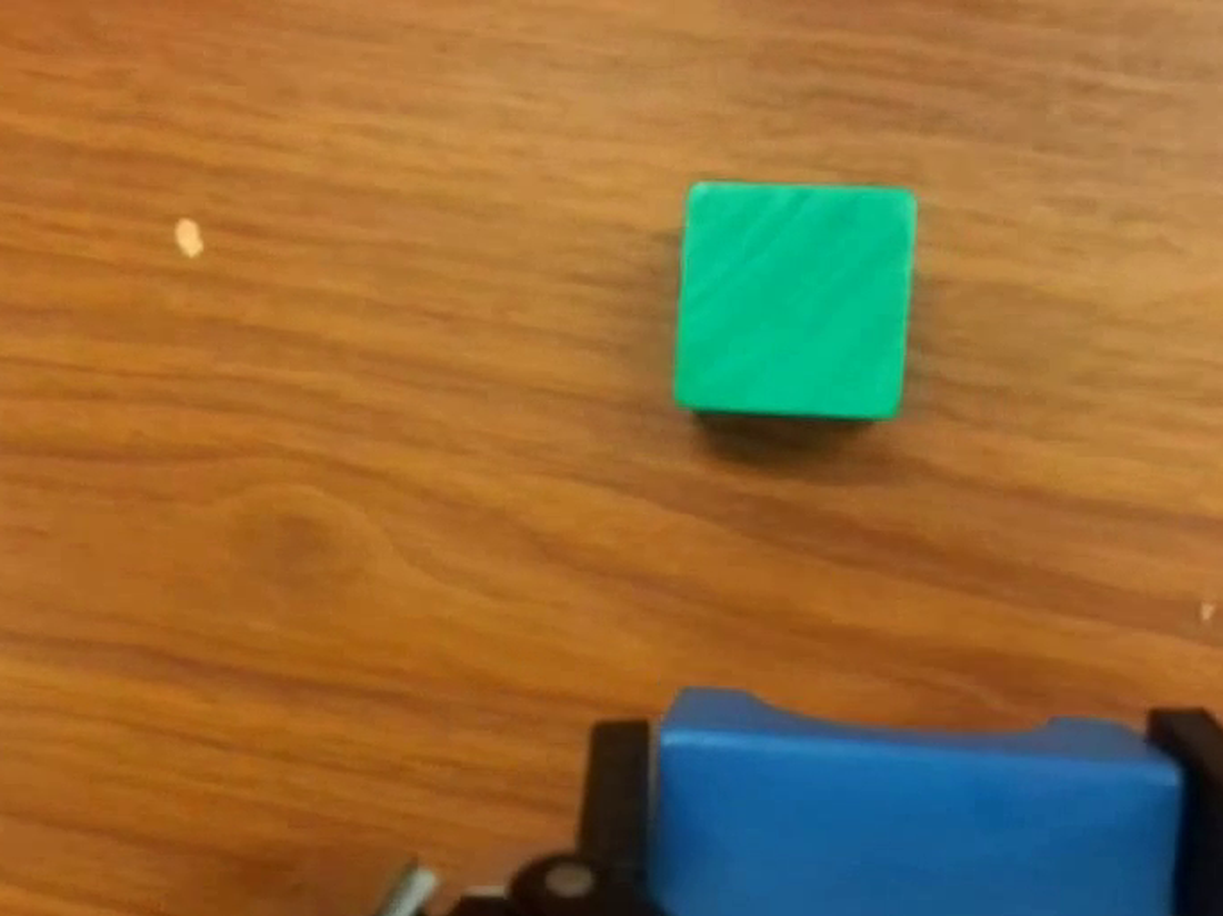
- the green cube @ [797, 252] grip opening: 32 millimetres
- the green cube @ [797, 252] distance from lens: 181 millimetres
